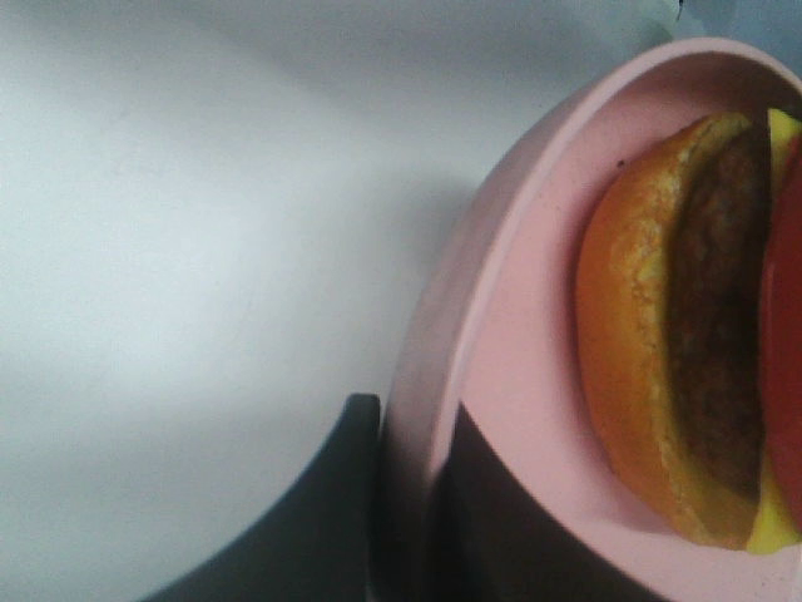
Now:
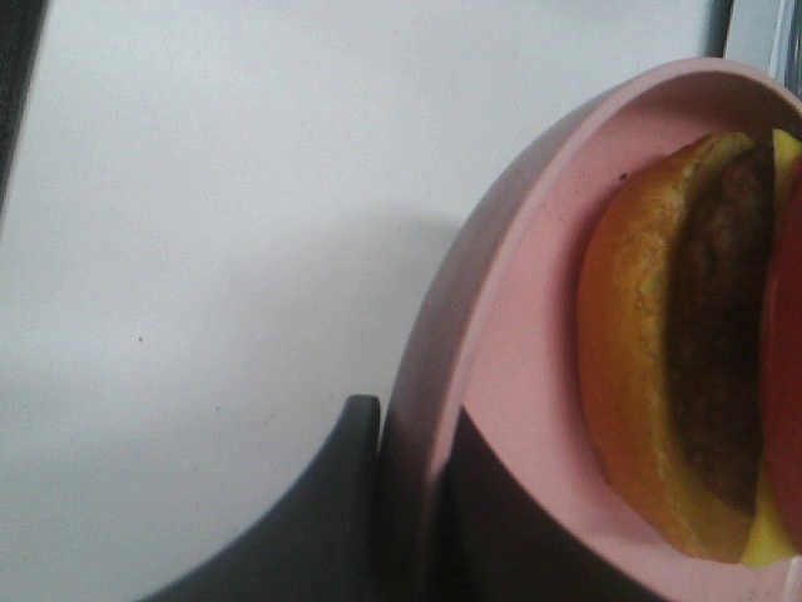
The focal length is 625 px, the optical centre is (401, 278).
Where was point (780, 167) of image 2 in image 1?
moved
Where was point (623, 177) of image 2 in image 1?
moved
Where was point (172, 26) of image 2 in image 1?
out of view
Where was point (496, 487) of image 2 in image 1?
on the gripper
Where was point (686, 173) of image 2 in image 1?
moved
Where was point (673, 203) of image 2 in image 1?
moved
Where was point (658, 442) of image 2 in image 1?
moved
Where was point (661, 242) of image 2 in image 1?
moved
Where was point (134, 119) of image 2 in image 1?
out of view
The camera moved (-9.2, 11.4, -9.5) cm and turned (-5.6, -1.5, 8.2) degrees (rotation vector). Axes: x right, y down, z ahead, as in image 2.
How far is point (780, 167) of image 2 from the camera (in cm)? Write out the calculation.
Match in image 1: it moved, so can't triangulate
Depth ~ 13.2 cm
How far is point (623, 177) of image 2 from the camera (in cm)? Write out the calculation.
Match in image 1: it moved, so can't triangulate
Depth ~ 15.6 cm
